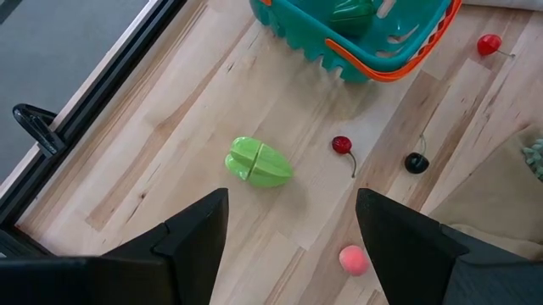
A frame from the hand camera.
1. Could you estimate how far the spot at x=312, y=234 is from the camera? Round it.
About 0.33 meters.
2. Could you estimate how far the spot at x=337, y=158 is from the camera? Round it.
About 0.35 meters.
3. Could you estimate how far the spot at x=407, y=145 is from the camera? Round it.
About 0.35 meters.
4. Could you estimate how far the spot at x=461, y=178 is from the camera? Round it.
About 0.34 meters.
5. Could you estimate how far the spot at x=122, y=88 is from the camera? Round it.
About 0.36 meters.
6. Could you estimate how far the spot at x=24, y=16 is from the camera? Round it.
About 1.29 meters.
